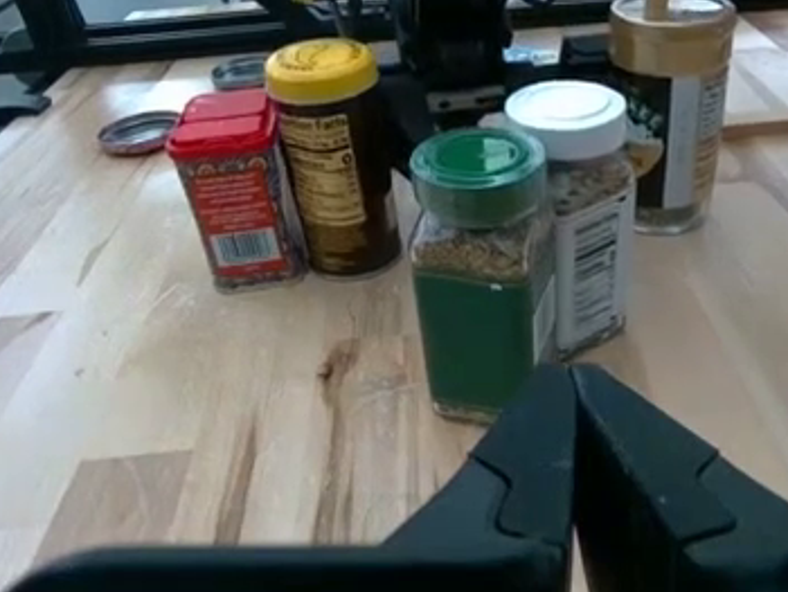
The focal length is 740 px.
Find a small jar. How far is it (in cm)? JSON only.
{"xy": [485, 291], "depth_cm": 24.3}
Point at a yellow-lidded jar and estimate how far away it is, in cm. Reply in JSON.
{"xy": [325, 68], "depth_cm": 30.9}
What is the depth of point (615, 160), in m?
0.263
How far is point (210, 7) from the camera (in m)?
0.724
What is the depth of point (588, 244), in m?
0.269
